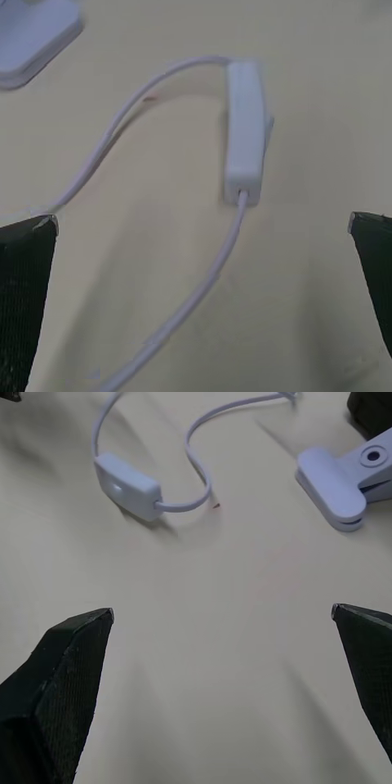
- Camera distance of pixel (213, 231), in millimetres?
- approx. 173 millimeters
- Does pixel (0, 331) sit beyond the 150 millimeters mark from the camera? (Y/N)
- N
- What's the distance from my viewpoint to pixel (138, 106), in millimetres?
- approx. 219 millimeters
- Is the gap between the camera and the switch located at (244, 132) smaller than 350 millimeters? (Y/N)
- Y
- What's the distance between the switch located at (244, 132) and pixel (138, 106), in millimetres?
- approx. 66 millimeters
